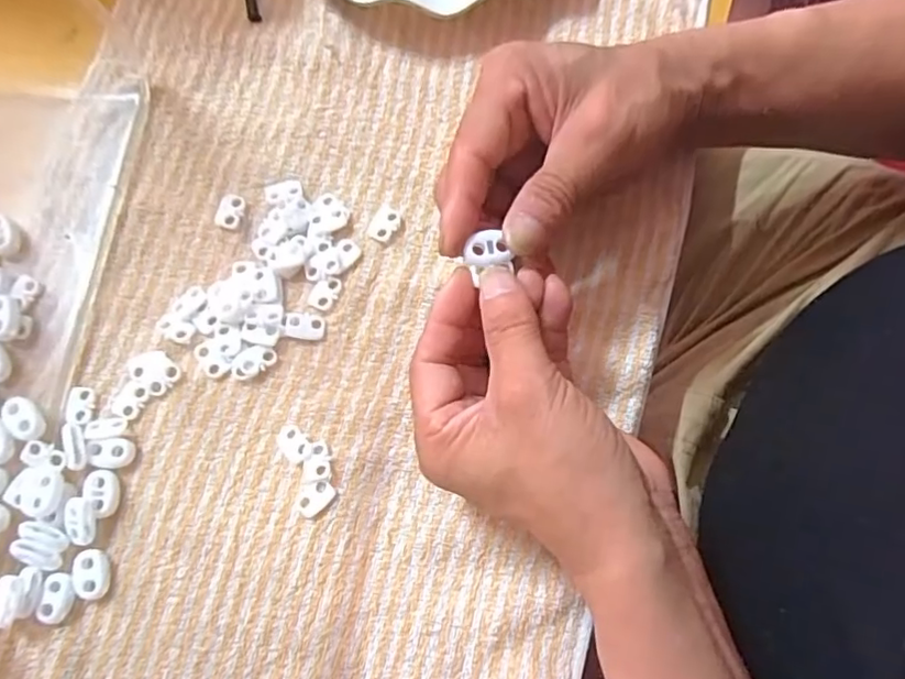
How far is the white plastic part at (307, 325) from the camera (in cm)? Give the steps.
Opposite edges: (283, 324), (326, 329)
True span ≈ 2.1 cm
Span in the image = √((326 − 283)² + (329 − 324)²) = 43 px
Focal length ≈ 630 px
Distance = focal length × true span / span in the image = 630 × 2.1 / 43 = 30.8 cm
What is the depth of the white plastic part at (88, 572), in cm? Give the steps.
Opposite edges: (91, 549), (91, 601)
True span ≈ 2.4 cm
Span in the image = 601 − 549 = 52 px
Distance = focal length × true span / span in the image = 630 × 2.4 / 52 = 29.1 cm
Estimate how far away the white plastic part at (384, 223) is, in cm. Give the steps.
Opposite edges: (394, 209), (374, 241)
True span ≈ 2.0 cm
Span in the image = √((394 − 374)² + (241 − 209)²) = 38 px
Distance = focal length × true span / span in the image = 630 × 2.0 / 38 = 33.2 cm
